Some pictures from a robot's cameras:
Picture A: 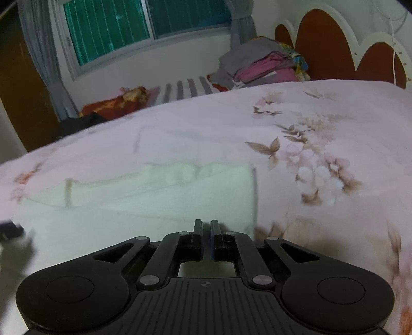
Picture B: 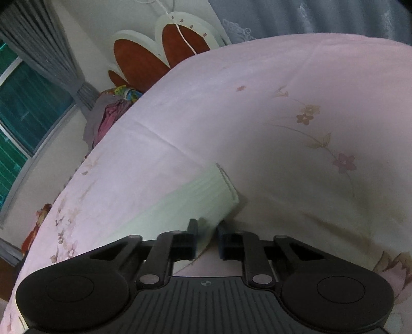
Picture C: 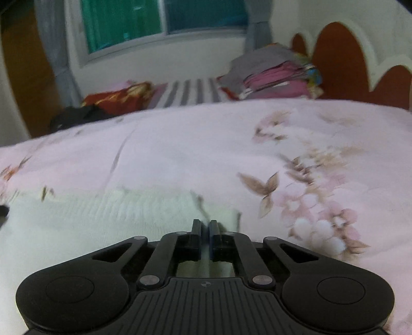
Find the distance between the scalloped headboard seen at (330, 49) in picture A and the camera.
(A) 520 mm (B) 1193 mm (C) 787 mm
(C) 787 mm

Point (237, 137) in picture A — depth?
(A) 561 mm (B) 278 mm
(B) 278 mm

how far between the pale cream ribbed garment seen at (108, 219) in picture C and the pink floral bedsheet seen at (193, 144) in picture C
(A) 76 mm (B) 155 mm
(B) 155 mm

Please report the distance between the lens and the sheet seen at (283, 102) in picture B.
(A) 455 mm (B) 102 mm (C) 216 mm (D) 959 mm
(C) 216 mm

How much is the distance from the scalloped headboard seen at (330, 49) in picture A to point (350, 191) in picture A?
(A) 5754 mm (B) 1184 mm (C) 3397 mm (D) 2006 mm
(B) 1184 mm

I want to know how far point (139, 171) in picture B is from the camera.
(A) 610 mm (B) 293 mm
(B) 293 mm

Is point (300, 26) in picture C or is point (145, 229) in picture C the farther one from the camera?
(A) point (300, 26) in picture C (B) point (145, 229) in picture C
(A) point (300, 26) in picture C

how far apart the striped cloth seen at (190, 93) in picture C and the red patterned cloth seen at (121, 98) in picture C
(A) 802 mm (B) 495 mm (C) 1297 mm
(B) 495 mm

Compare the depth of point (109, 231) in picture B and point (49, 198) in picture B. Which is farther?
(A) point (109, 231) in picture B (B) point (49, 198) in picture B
(B) point (49, 198) in picture B

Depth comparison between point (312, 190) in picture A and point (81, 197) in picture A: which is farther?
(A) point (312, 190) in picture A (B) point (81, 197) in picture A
(B) point (81, 197) in picture A

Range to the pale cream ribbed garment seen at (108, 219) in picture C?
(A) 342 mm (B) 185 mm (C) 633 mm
(B) 185 mm

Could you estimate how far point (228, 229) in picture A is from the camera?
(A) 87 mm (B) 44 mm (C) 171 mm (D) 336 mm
(C) 171 mm

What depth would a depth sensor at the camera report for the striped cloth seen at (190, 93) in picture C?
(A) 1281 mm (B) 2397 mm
(A) 1281 mm

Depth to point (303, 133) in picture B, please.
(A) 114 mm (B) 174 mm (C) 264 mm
(B) 174 mm

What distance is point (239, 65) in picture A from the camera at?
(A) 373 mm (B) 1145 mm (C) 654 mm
(B) 1145 mm

